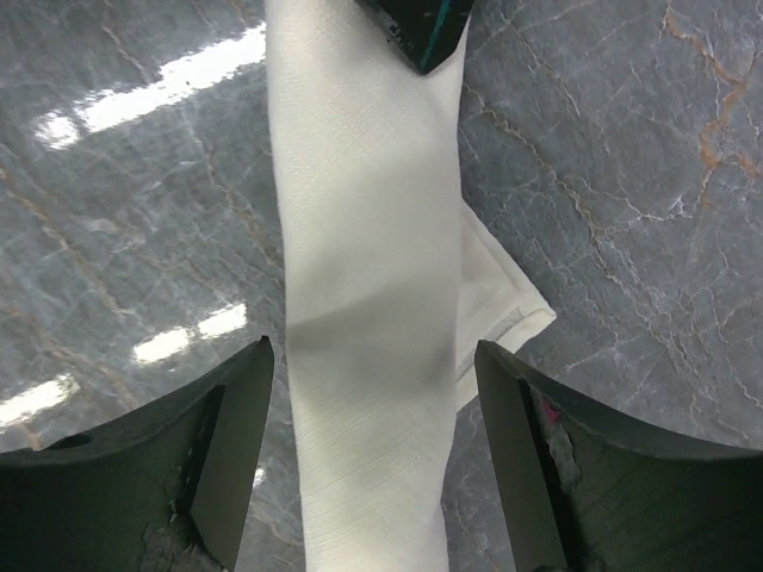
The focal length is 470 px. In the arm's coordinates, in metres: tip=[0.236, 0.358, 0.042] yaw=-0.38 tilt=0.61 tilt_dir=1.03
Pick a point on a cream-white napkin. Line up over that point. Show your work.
Cream-white napkin: pixel (368, 237)
Where the gripper would land: (372, 351)
Offset right in the image ≈ -0.001 m
Offset up in the image ≈ 0.036 m
Image right, in the arm's axes = (cos(yaw), sin(yaw)) = (cos(-0.38), sin(-0.38)) = (0.929, -0.371)
Image up, in the arm's axes = (-sin(yaw), cos(yaw)) = (0.371, 0.929)
Move = offset right × image right + offset up × image up = -0.001 × (0.929, -0.371) + 0.036 × (0.371, 0.929) = (0.012, 0.034) m
New position = tip + move = (0.236, 0.358) + (0.012, 0.034) = (0.248, 0.392) m
Distance to move = √(0.012² + 0.034²) = 0.036 m
Lined up already (within 0.02 m)? 0.036 ≥ 0.02, so no
